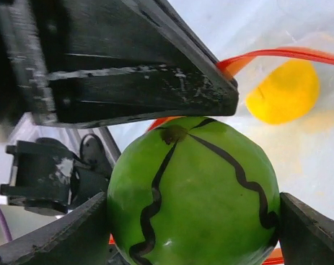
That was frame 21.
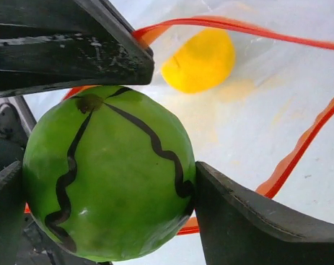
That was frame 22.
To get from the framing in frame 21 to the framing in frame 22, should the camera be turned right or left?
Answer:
right
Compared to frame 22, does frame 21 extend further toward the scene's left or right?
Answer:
left
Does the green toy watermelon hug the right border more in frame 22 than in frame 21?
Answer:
no
